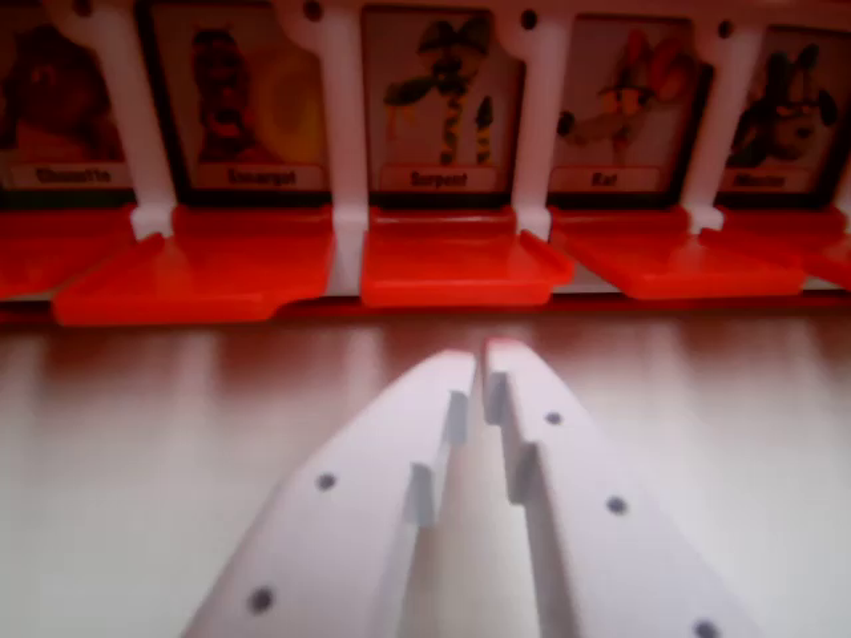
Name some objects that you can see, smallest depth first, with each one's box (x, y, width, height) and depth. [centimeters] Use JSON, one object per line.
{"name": "illustrated animal card", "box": [0, 5, 132, 186], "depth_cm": 7.4}
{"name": "illustrated animal card", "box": [152, 3, 176, 188], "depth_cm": 7.4}
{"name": "illustrated animal card", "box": [363, 8, 160, 186], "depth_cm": 7.5}
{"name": "illustrated animal card", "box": [549, 17, 150, 176], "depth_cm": 7.7}
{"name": "illustrated animal card", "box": [721, 28, 130, 165], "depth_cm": 8.4}

